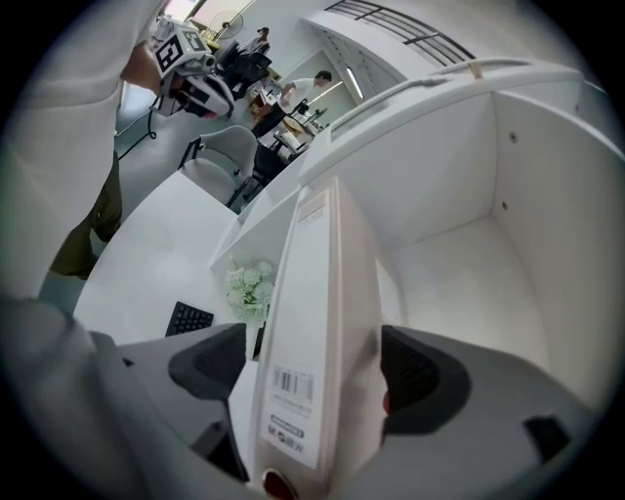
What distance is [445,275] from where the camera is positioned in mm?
217

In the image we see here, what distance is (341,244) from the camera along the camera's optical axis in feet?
0.307

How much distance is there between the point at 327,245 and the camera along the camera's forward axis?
9.7 centimetres

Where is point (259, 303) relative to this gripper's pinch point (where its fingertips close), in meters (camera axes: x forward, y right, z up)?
(0.243, -0.128, -0.079)

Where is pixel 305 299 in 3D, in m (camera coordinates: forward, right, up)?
(0.086, -0.005, -0.029)

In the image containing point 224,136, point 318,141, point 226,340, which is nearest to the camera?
point 226,340

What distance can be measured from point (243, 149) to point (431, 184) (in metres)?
1.237

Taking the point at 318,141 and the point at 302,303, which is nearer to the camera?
the point at 302,303

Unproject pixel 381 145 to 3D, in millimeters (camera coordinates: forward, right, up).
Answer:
(155, 88, 136)

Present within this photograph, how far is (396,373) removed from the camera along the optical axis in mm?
53

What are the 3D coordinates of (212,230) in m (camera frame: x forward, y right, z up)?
(0.546, -0.420, 0.085)

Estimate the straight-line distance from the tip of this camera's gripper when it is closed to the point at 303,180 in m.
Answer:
0.191

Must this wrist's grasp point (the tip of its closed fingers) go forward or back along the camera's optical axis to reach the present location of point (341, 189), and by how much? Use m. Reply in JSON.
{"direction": "forward", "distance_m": 0.031}

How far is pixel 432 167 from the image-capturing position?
16.0 centimetres

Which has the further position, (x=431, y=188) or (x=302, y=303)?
(x=431, y=188)

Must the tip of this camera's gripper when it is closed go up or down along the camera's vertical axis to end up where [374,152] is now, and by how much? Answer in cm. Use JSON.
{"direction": "up", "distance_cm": 18.2}

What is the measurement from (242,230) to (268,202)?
6.56 inches

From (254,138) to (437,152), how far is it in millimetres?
1234

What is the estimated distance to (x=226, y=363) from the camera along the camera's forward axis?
0.204ft

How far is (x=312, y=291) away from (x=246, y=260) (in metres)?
0.351

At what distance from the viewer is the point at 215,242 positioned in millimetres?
542

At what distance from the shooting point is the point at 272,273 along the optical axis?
1.331 ft

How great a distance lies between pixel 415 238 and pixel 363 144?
0.224m

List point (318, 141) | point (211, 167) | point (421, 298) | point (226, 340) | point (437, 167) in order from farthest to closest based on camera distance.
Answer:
point (211, 167), point (318, 141), point (421, 298), point (437, 167), point (226, 340)

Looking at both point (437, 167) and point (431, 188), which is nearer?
point (437, 167)

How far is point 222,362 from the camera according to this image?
0.196ft

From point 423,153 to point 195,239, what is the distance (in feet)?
2.265
